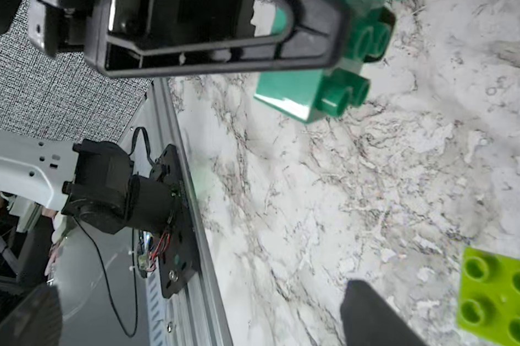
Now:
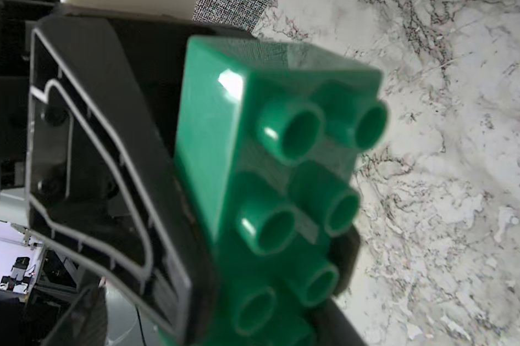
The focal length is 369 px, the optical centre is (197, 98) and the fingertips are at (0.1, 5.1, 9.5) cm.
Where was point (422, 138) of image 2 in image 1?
[395, 80]
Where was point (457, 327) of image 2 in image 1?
[429, 244]
